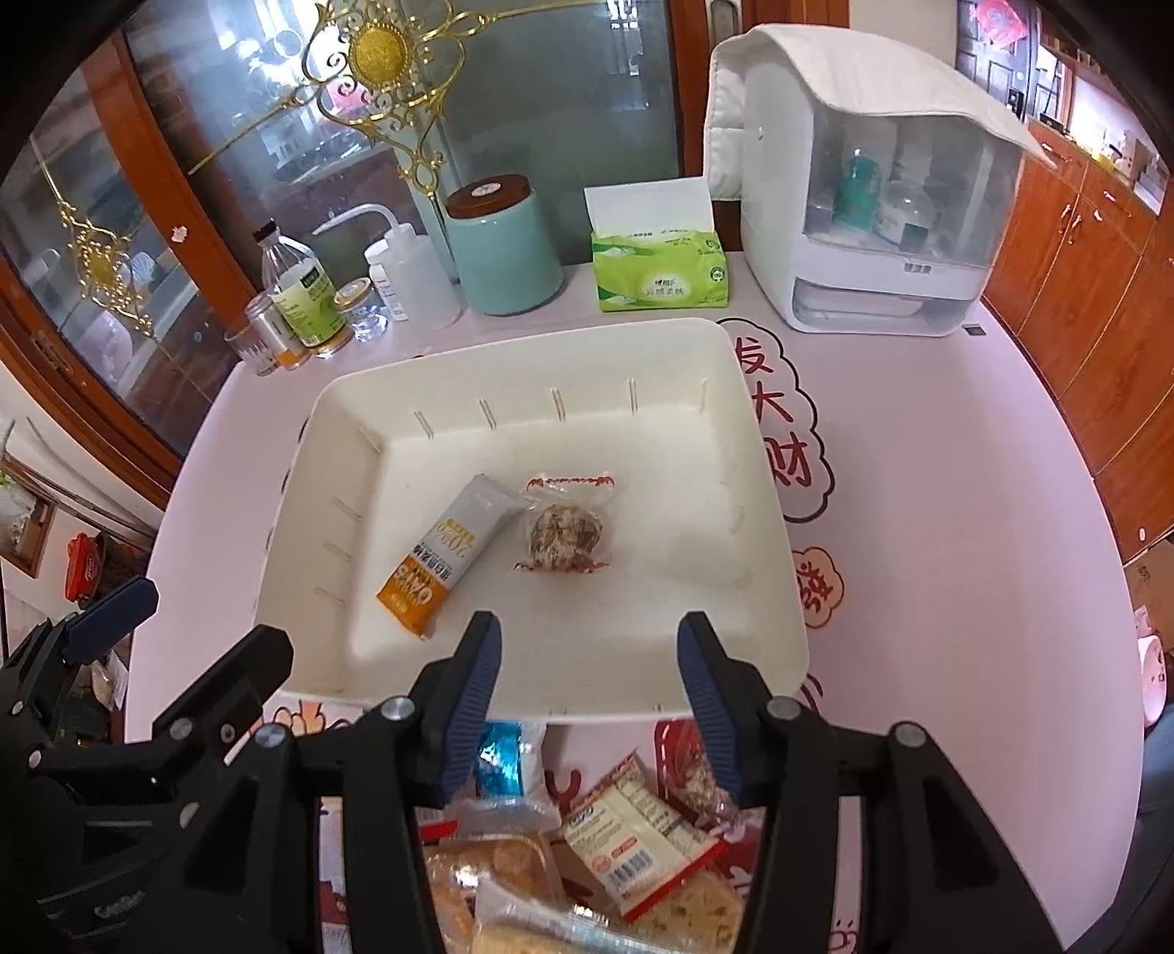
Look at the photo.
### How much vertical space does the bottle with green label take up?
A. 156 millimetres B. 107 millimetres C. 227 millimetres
A

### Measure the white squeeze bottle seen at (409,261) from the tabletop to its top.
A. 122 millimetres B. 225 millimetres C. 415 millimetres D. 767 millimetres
A

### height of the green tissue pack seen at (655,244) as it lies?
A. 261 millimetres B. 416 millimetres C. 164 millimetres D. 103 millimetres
D

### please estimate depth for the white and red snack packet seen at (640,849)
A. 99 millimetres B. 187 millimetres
B

